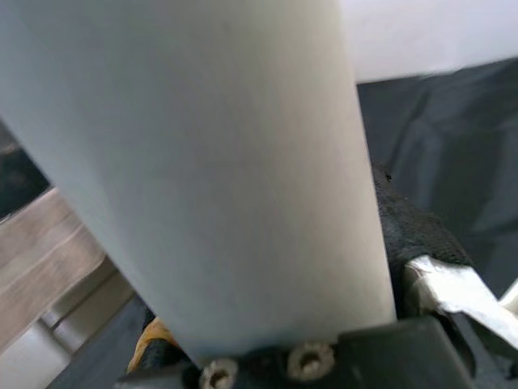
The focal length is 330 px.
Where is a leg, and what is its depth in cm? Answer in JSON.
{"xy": [218, 161], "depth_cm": 4.9}
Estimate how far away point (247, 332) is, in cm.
6.7
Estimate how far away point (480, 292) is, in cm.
6.7
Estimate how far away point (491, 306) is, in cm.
6.5
